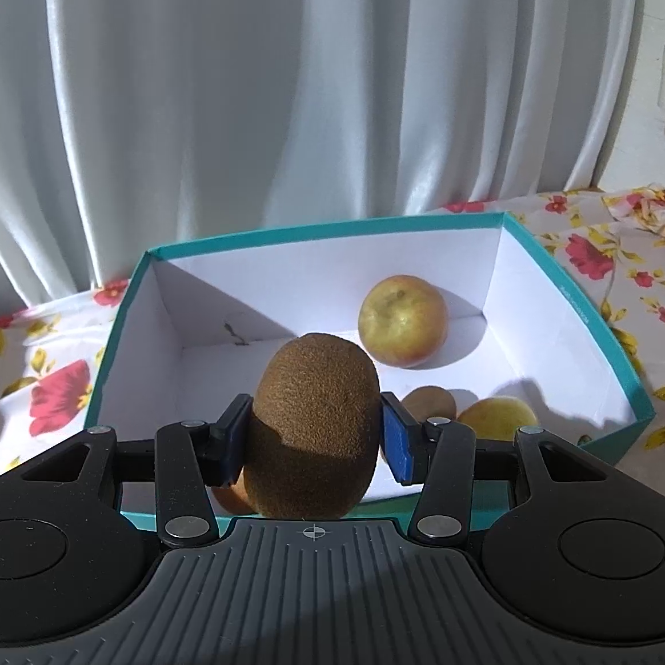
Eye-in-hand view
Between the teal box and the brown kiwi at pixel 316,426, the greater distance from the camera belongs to the teal box.
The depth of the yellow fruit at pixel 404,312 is 30 cm.
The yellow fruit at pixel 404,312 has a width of 7 cm.
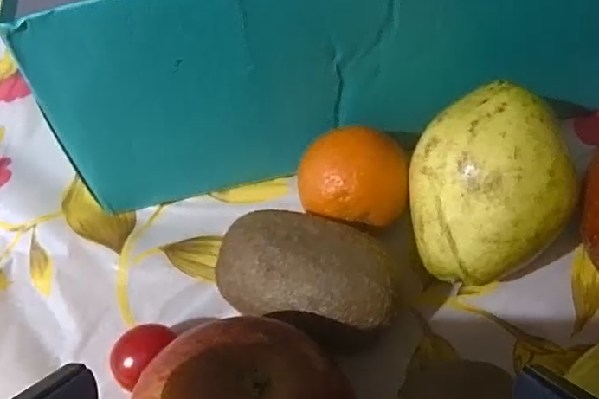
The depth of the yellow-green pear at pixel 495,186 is 20 cm.
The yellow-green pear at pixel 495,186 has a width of 6 cm.
